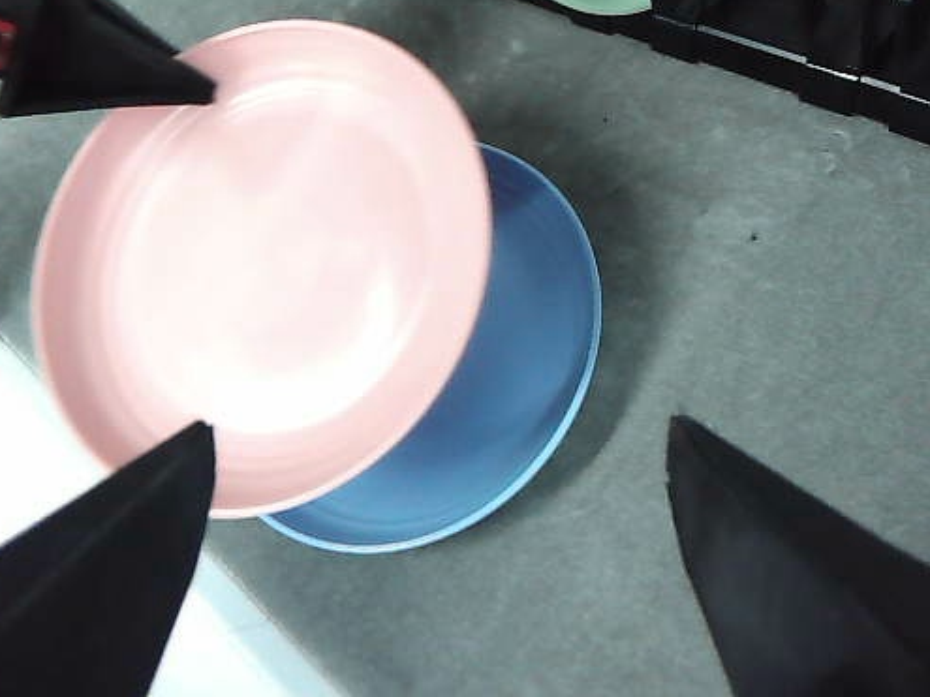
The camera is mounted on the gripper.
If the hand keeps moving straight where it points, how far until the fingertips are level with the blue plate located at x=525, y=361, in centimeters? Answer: 22
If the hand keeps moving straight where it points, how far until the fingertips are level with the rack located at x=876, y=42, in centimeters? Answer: 26
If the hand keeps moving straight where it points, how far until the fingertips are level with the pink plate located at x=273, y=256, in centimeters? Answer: 23
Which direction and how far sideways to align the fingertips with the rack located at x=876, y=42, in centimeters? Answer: right by 18
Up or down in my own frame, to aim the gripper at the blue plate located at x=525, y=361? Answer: down
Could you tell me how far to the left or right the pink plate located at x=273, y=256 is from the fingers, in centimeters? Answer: left by 7
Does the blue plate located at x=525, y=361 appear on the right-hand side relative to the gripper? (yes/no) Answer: yes
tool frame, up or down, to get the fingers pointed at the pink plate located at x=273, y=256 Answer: down
